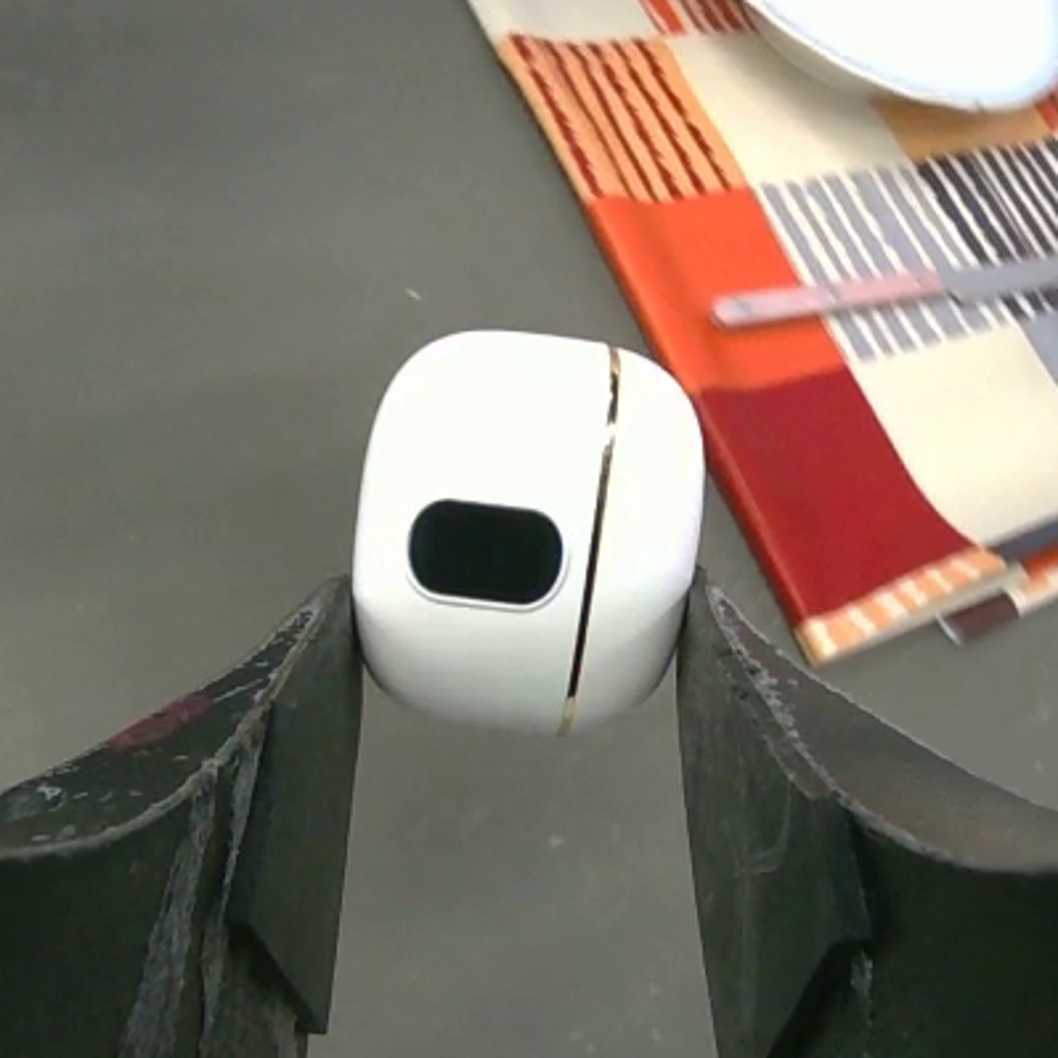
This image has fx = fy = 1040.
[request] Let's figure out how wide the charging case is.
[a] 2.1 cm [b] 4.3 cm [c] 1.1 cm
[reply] [b]
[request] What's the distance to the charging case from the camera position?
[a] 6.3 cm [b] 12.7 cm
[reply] [b]
